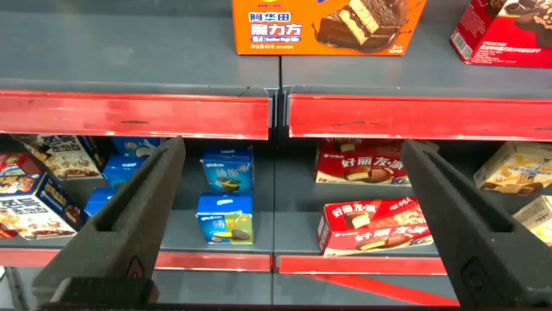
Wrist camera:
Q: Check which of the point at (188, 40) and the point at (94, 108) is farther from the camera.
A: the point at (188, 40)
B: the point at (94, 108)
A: A: the point at (188, 40)
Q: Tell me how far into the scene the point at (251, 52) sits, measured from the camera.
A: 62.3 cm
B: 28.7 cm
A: B: 28.7 cm
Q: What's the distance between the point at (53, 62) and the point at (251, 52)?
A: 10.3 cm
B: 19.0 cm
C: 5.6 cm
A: B: 19.0 cm
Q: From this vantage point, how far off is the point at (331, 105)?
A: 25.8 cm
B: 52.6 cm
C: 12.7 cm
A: A: 25.8 cm
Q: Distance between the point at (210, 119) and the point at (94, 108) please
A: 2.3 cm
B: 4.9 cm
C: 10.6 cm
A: C: 10.6 cm
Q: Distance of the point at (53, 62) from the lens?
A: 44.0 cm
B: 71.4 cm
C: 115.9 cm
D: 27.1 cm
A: D: 27.1 cm
